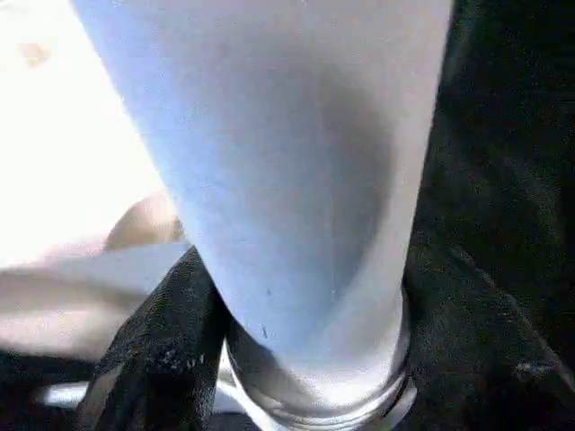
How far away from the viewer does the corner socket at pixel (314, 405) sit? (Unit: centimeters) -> Approximately 9.0 cm.
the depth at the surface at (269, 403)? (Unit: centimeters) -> 9.2 cm, roughly.
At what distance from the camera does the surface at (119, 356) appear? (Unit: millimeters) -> 65 mm, roughly.
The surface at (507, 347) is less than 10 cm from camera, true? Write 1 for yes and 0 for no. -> 1
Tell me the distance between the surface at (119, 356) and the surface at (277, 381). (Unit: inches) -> roughly 1.6 in
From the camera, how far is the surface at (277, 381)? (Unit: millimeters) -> I'd estimate 89 mm.
